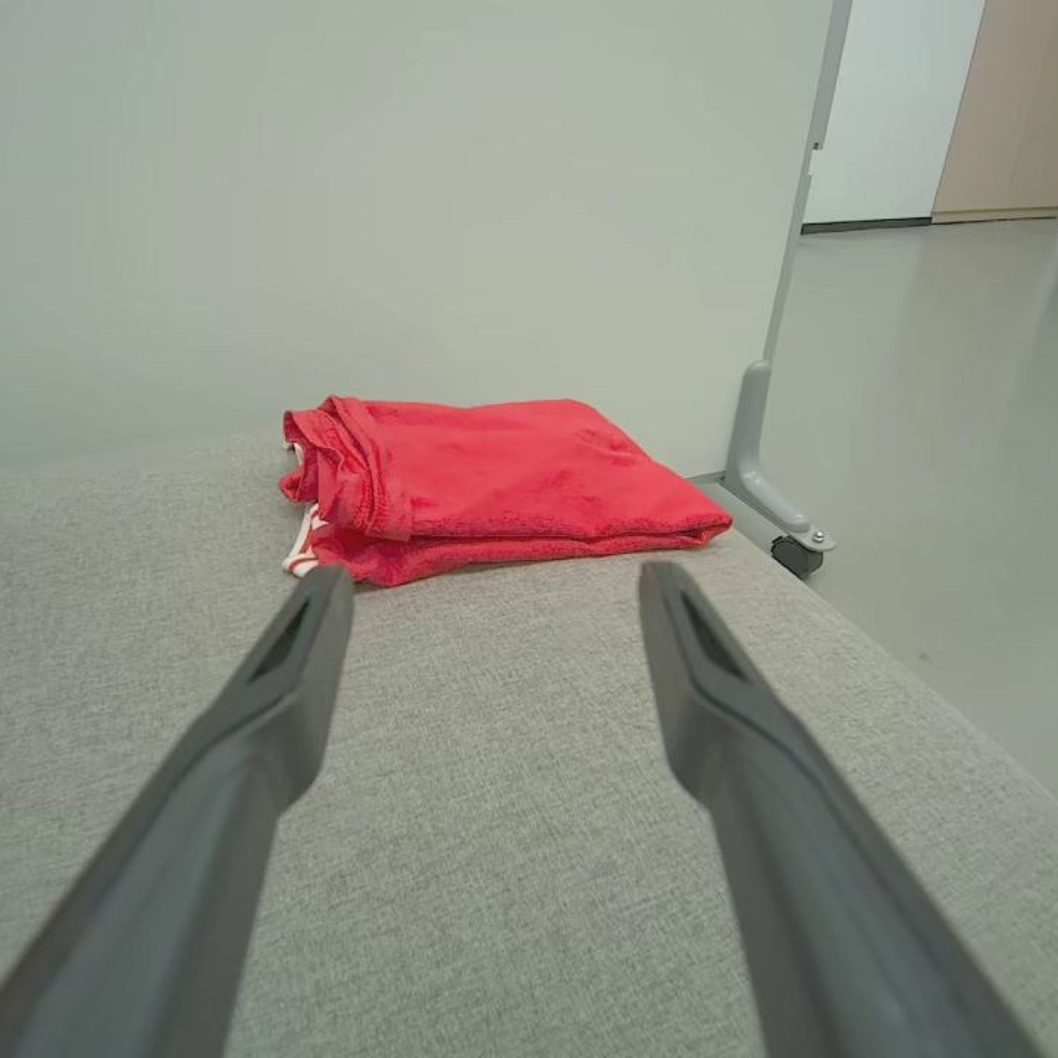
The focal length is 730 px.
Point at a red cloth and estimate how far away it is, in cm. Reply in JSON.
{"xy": [444, 487], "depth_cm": 34.3}
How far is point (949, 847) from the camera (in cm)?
22.4
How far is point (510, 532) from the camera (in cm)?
33.8
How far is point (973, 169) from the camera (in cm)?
337.8
